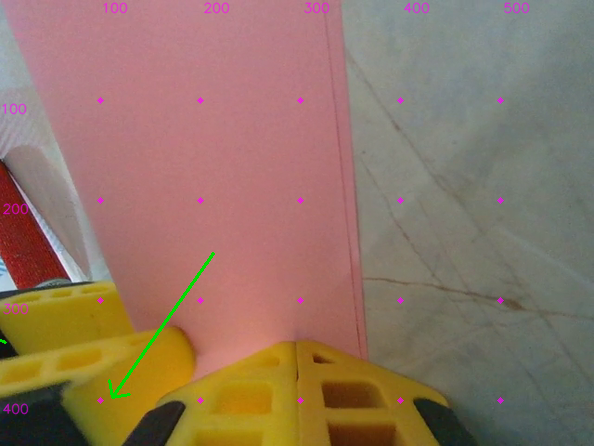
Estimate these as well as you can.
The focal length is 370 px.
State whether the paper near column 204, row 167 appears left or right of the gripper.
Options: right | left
left
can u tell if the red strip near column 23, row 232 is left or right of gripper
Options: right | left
left
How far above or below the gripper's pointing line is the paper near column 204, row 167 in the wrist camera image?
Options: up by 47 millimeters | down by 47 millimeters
up by 47 millimeters
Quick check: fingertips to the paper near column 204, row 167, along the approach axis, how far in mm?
12 millimeters
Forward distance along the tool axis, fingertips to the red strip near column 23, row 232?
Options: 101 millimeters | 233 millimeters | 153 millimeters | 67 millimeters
233 millimeters
